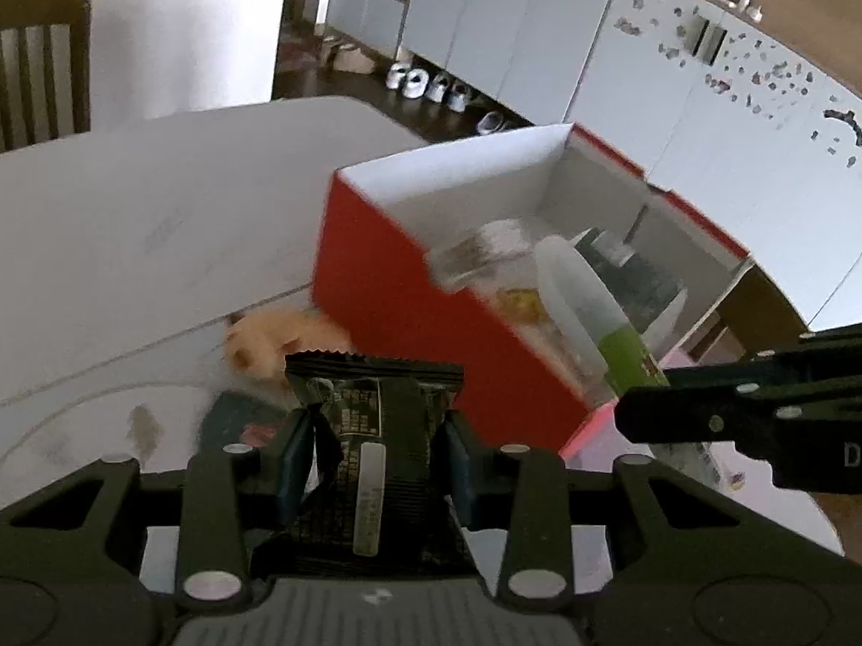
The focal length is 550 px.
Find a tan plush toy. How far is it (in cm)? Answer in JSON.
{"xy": [260, 343], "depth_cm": 31.6}
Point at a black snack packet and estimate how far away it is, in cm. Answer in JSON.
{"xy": [379, 516], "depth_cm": 11.9}
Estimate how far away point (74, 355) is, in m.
0.323
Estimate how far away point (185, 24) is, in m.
1.118
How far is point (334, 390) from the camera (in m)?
0.145
